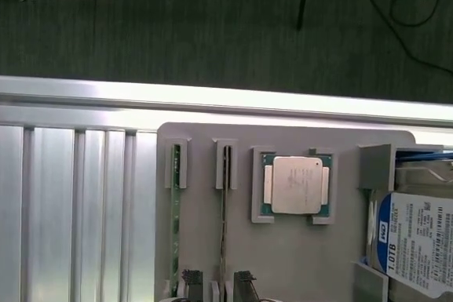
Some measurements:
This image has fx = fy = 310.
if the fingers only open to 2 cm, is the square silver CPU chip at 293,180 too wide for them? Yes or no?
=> Yes
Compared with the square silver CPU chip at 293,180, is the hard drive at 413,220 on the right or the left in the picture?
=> Right
